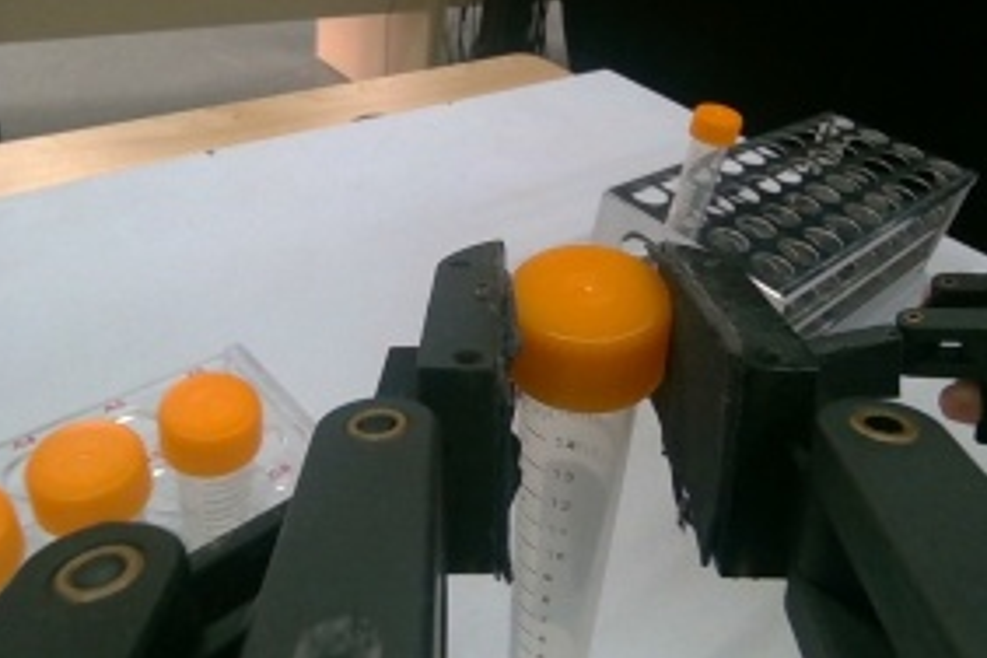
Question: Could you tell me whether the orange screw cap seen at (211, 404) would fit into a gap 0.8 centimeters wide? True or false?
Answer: false

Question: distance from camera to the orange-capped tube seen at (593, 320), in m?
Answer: The orange-capped tube seen at (593, 320) sits about 0.094 meters away.

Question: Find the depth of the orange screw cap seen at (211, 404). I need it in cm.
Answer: Maybe 15.9 centimeters.

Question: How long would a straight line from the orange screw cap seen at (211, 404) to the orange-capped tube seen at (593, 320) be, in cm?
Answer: Somewhere around 9.9 centimeters.

